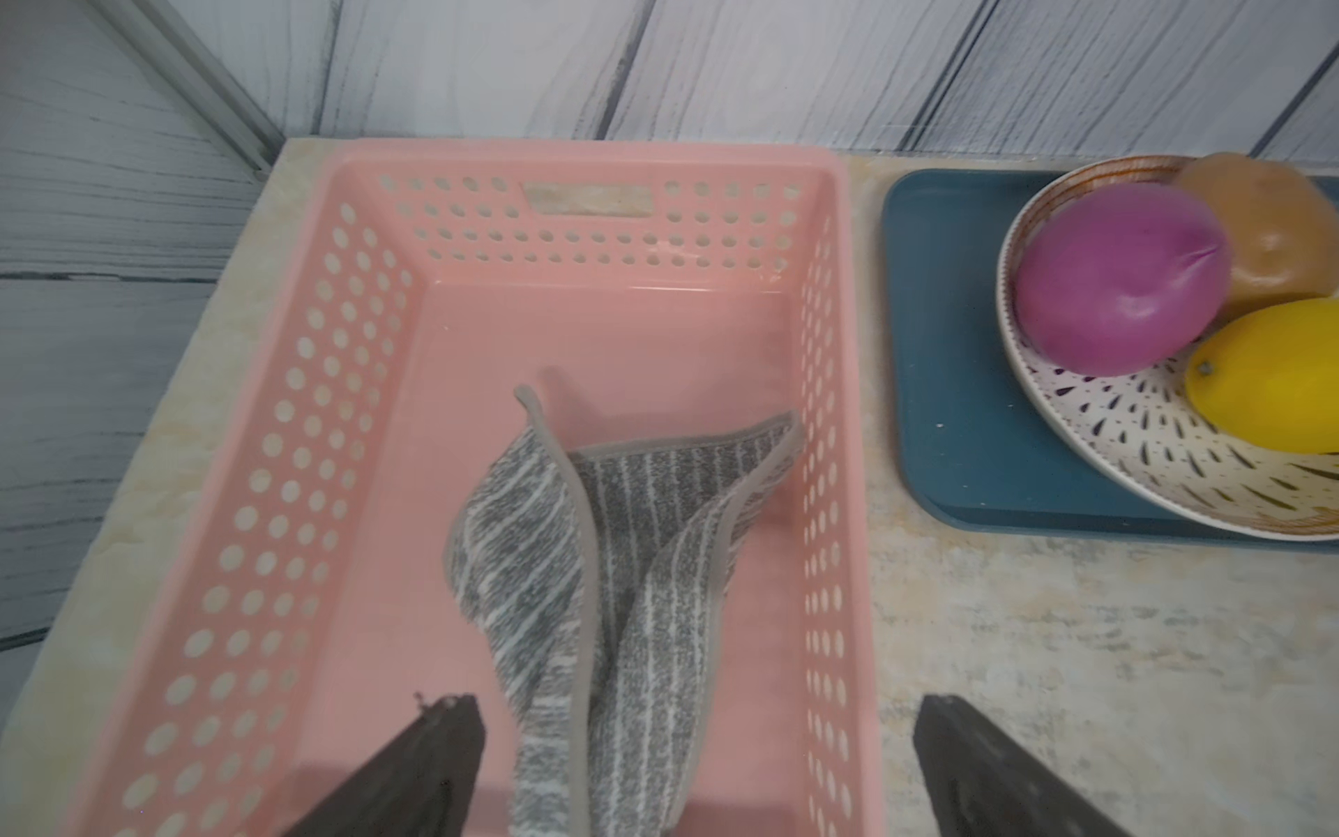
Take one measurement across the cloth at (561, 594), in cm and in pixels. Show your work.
True size ≈ 13.6 cm
Opposite edges: (444, 556), (718, 645)
Size in the image = sqrt((718 - 444)^2 + (645 - 556)^2) = 288 px
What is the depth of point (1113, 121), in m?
0.325
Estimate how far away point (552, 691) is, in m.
0.182
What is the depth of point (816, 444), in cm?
21.4
